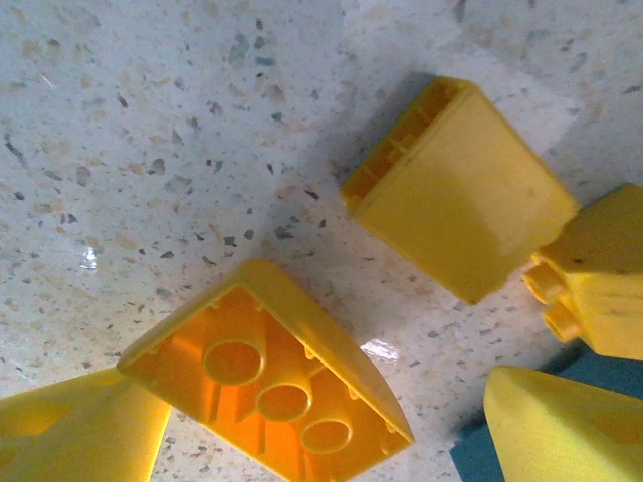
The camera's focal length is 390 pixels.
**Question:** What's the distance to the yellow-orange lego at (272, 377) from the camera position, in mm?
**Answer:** It's 76 mm away.

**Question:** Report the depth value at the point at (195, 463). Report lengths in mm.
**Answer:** Around 123 mm.

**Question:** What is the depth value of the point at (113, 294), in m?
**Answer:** Depth: 0.092 m.

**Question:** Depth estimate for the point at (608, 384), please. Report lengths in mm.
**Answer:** 107 mm or so.

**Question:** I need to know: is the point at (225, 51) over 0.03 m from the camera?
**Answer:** yes

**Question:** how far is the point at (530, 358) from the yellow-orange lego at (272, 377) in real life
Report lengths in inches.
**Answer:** Best guess: 3.5 in.

